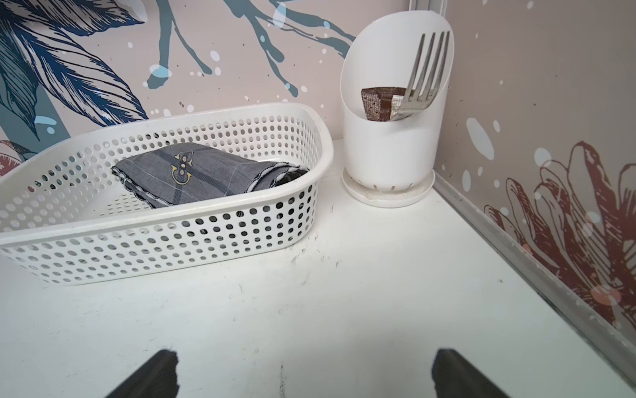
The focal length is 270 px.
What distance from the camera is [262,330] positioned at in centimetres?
21.7

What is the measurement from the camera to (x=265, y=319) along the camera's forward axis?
0.737 ft

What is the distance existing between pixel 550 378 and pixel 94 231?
1.210ft

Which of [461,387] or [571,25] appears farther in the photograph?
[571,25]

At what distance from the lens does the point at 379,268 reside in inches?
10.50

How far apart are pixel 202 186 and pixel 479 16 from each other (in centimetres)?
38.0

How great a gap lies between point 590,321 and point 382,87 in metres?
0.278

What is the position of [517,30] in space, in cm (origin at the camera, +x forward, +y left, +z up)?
(30.7, -21.1, 16.7)

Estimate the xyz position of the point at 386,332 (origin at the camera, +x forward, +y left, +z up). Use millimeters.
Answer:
(215, -54, -100)

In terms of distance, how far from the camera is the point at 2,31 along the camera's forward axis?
1.168 feet

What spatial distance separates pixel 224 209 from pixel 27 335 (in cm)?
19.8

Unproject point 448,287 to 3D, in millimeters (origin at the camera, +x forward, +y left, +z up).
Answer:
(248, -117, -76)

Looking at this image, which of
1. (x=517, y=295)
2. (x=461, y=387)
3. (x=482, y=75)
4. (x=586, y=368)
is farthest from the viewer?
(x=482, y=75)

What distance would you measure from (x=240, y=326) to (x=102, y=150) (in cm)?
34.1

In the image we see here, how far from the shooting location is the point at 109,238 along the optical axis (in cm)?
23.1

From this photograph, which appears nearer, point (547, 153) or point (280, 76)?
point (547, 153)

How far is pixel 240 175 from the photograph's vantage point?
0.273 m

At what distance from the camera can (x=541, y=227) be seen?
0.312m

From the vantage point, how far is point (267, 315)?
0.749ft

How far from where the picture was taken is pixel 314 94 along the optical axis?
48.1 centimetres

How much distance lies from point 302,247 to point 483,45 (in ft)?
1.032

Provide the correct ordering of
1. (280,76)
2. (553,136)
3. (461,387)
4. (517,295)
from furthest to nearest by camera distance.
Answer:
(280,76)
(553,136)
(517,295)
(461,387)

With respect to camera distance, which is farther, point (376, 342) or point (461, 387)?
point (376, 342)
